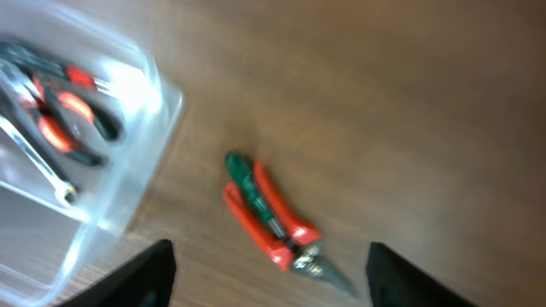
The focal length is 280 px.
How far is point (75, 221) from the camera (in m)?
0.274
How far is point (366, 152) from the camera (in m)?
0.275
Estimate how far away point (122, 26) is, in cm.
26.9
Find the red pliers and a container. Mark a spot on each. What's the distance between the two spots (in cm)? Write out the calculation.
Red pliers: at (293, 251), depth ≈ 27.0 cm
Container: at (55, 235), depth ≈ 27.4 cm
Offset across the image ≈ 23.7 cm
Depth offset = 27.4 − 27.0 = 0.4 cm
Distance = √(offset across the image² + depth offset²) = √(23.7² + 0.4²) = 23.7 cm
